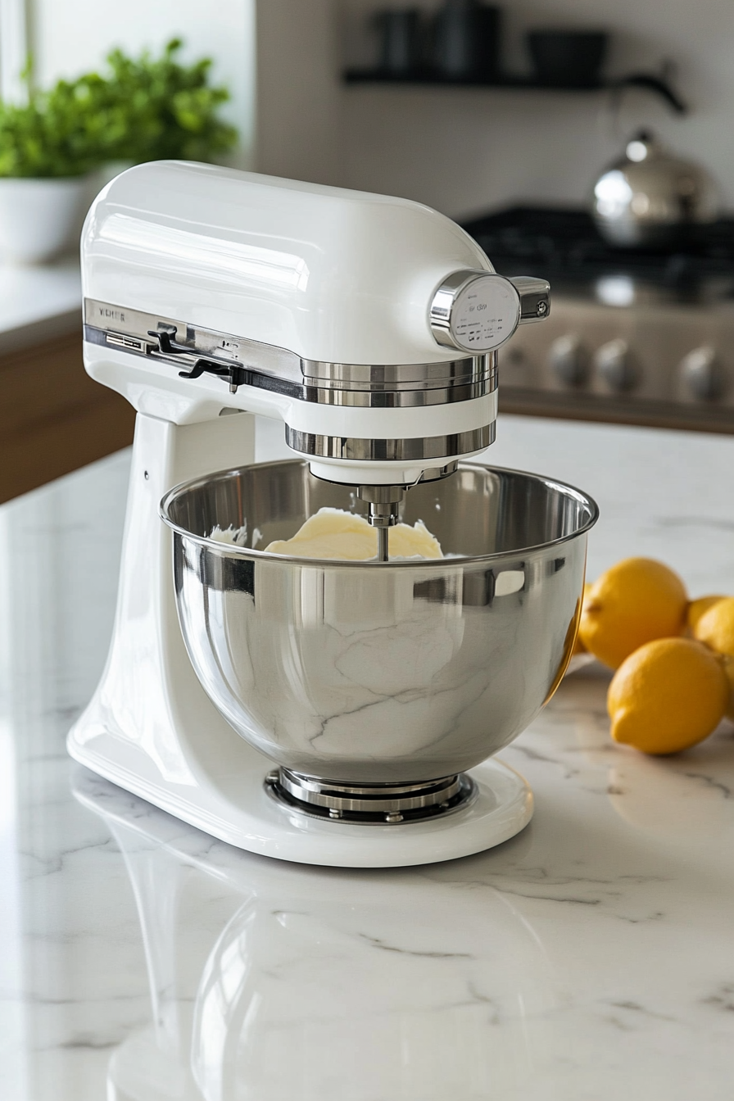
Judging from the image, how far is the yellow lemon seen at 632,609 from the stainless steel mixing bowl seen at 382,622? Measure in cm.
Estimated: 32.5 cm.
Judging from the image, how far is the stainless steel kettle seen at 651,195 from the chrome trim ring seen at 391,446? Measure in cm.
Estimated: 203.7 cm.
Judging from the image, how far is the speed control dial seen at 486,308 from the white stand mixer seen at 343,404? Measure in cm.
Estimated: 8.9 cm.
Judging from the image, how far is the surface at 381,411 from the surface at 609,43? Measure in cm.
Estimated: 265.1 cm.
